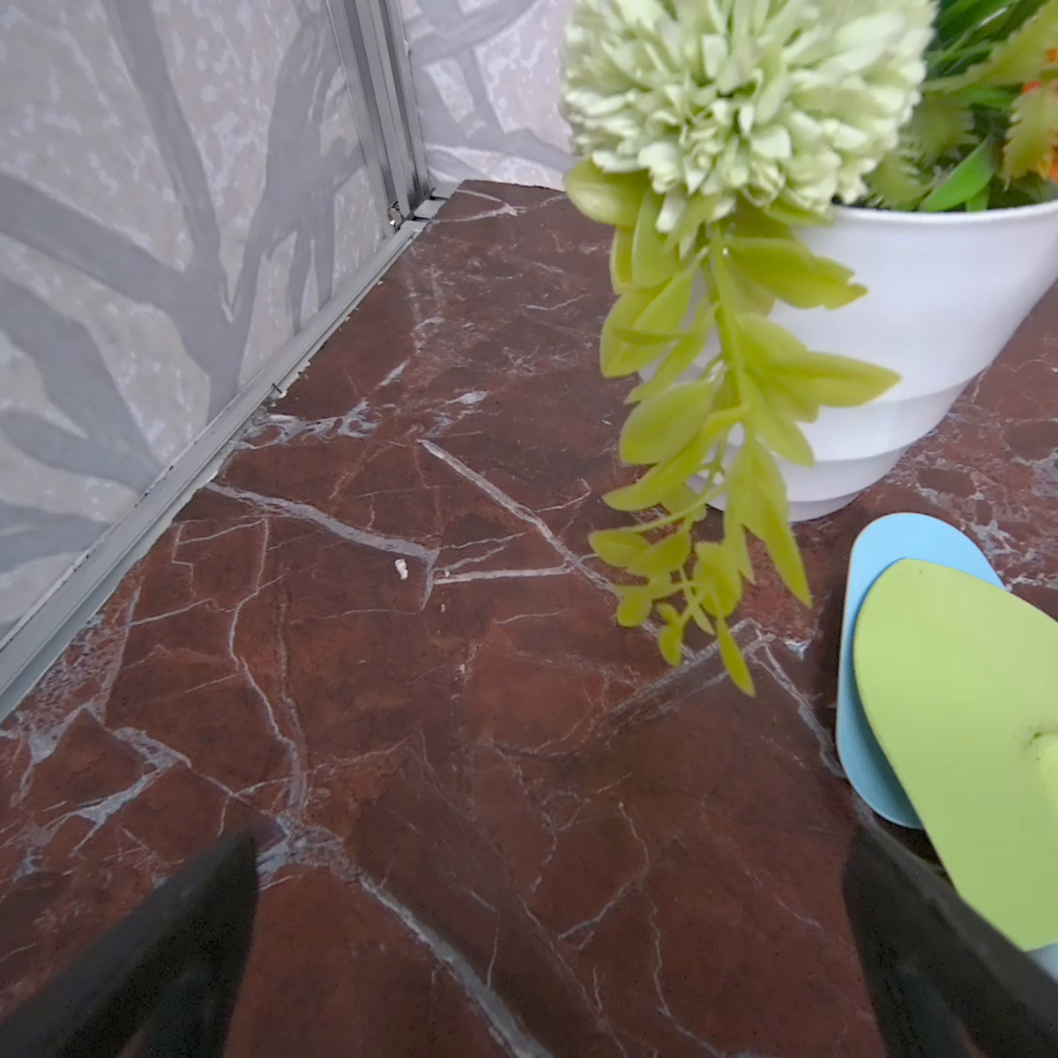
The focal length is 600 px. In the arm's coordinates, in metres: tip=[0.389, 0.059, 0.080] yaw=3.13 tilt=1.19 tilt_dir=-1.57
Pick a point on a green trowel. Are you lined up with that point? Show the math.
Green trowel: at (1034, 761)
Where the gripper would land if lowered straight down: (558, 948)
Offset right in the image ≈ 0.118 m
Offset up in the image ≈ 0.029 m
Image right, in the arm's axes = (cos(yaw), sin(yaw)) = (cos(3.13), sin(3.13)) = (-1.000, 0.012)
Image up, in the arm's axes = (-sin(yaw), cos(yaw)) = (-0.012, -1.000)
Move = offset right × image right + offset up × image up = 0.118 × (-1.000, 0.012) + 0.029 × (-0.012, -1.000) = (-0.118, -0.028) m
Target = tip + move = (0.389, 0.059) + (-0.118, -0.028) = (0.271, 0.031) m
Distance to move = √((-0.118)² + (-0.028)²) = 0.121 m
Lined up (within 0.02 m)? 0.121 ≥ 0.02, so no
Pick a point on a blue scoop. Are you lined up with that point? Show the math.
Blue scoop: at (906, 540)
Where the gripper would land if lowered straight down: (558, 948)
Offset right in the image ≈ 0.116 m
Offset up in the image ≈ 0.097 m
Image right, in the arm's axes = (cos(yaw), sin(yaw)) = (cos(3.13), sin(3.13)) = (-1.000, 0.012)
Image up, in the arm's axes = (-sin(yaw), cos(yaw)) = (-0.012, -1.000)
Move = offset right × image right + offset up × image up = 0.116 × (-1.000, 0.012) + 0.097 × (-0.012, -1.000) = (-0.117, -0.096) m
Target = tip + move = (0.389, 0.059) + (-0.117, -0.096) = (0.272, -0.037) m
Distance to move = √((-0.117)² + (-0.096)²) = 0.151 m
Lined up (within 0.02 m)? 0.151 ≥ 0.02, so no
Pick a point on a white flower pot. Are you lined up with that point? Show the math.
White flower pot: at (924, 302)
Where the gripper would land if lowered straight down: (558, 948)
Offset right in the image ≈ 0.087 m
Offset up in the image ≈ 0.097 m
Image right, in the arm's axes = (cos(yaw), sin(yaw)) = (cos(3.13), sin(3.13)) = (-1.000, 0.012)
Image up, in the arm's axes = (-sin(yaw), cos(yaw)) = (-0.012, -1.000)
Move = offset right × image right + offset up × image up = 0.087 × (-1.000, 0.012) + 0.097 × (-0.012, -1.000) = (-0.088, -0.096) m
Target = tip + move = (0.389, 0.059) + (-0.088, -0.096) = (0.301, -0.037) m
Distance to move = √((-0.088)² + (-0.096)²) = 0.130 m
Lined up (within 0.02 m)? 0.130 ≥ 0.02, so no
